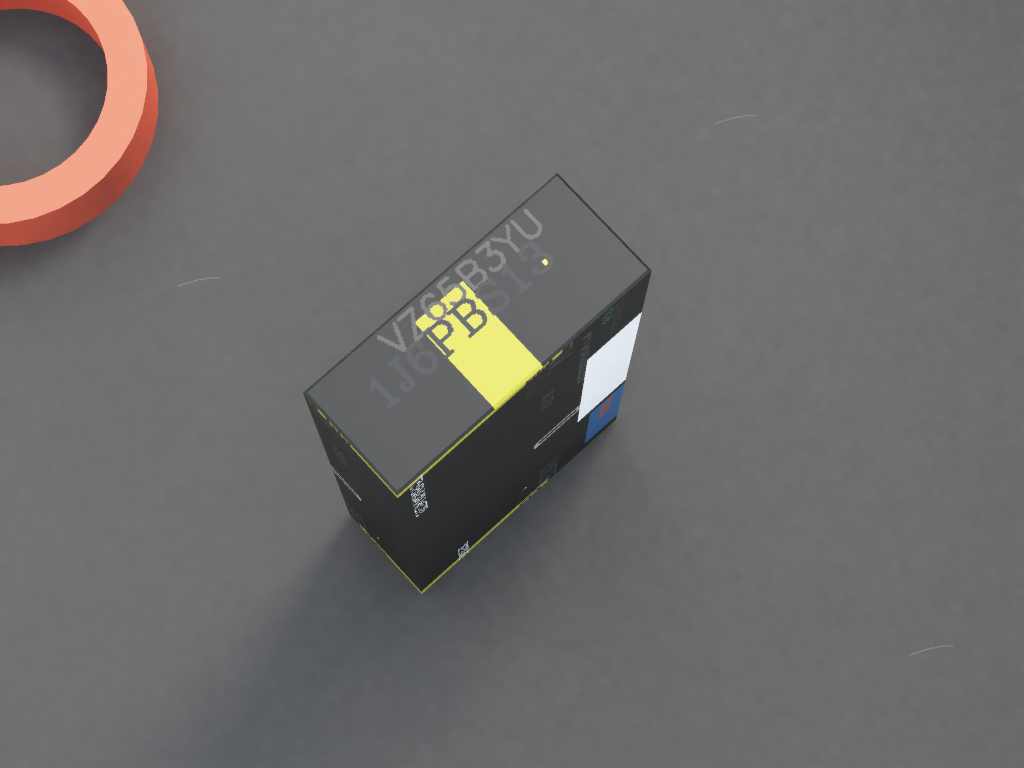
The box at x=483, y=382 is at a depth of 0.541m.
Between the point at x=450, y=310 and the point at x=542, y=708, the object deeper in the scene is the point at x=542, y=708.
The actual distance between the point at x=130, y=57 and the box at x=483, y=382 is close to 0.249m.
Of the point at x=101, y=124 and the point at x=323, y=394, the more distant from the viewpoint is the point at x=101, y=124.
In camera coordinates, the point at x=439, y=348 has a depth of 0.544m.
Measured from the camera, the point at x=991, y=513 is 0.713m away.
